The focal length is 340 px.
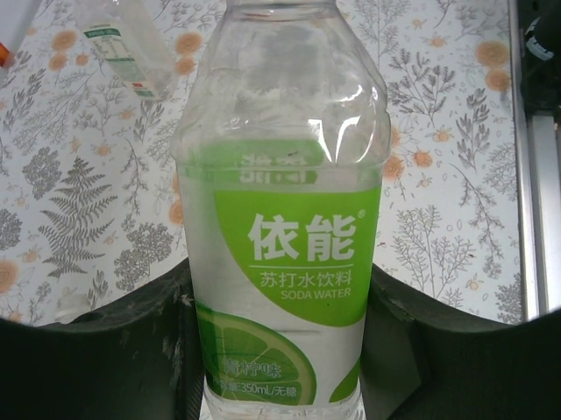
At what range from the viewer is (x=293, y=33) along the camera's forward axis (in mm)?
90

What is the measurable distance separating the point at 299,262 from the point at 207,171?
0.032 m

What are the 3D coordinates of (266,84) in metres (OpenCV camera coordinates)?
(-0.003, -0.031, 0.085)

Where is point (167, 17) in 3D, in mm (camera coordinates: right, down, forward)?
(-165, -292, 512)

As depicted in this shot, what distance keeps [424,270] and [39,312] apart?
430 mm

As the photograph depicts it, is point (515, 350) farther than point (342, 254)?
No

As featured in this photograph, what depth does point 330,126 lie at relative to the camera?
8.0 centimetres

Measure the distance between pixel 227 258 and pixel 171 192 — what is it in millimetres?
351

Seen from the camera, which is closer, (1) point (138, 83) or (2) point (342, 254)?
(2) point (342, 254)

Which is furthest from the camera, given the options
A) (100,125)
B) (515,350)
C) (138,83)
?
(100,125)

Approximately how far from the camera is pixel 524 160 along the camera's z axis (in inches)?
14.89

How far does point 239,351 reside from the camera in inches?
3.82

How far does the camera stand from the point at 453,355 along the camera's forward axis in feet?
0.162

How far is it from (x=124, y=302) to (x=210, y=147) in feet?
0.150

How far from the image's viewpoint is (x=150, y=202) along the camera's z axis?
16.40 inches

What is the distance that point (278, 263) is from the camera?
0.282 feet

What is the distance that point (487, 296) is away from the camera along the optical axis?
33.9 centimetres
